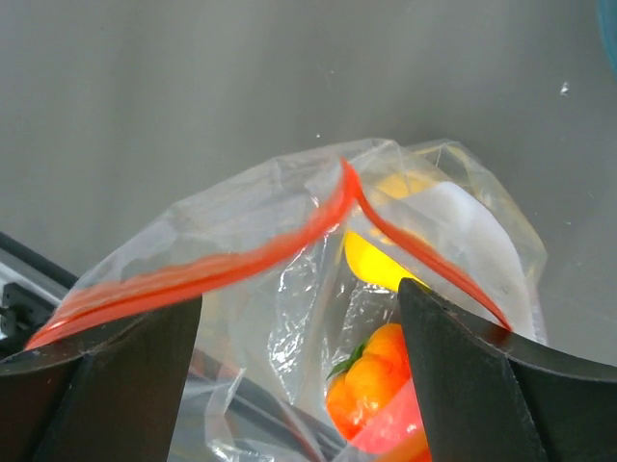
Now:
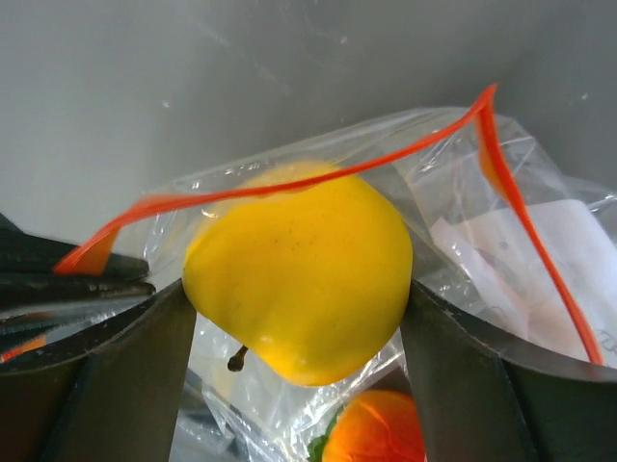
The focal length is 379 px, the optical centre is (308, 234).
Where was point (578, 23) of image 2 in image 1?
[442, 129]
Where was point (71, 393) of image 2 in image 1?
on the gripper
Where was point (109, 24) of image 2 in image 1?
[201, 178]
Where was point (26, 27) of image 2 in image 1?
[152, 190]
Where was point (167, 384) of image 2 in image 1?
on the gripper
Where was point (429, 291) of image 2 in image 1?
on the gripper
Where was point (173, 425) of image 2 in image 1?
on the gripper
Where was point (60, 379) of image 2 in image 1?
on the gripper
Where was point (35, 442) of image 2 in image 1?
on the gripper
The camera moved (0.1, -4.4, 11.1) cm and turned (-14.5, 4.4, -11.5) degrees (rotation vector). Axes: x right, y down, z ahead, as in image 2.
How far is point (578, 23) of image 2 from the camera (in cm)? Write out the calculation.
Same point in image 1: (442, 129)
Lens distortion: small
Without the rotation = (442, 129) rotated by (14.5, -4.4, 11.5) degrees = (451, 50)
Disparity in x = 451 - 578 = -127 px
Pixels from centre = 451 - 308 = 143 px
Depth = (focal length × move right - pixels from centre × move ahead) / disparity = (379 × 0.1 - 143 × 11.1) / (-127) = (37.9 - 1587.3) / (-127) = -1549.4 / (-127) = 12.2 cm
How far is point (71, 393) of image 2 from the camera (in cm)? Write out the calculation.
Same point in image 1: it moves with the camera, so can't triangulate
Depth ≈ 6.7 cm
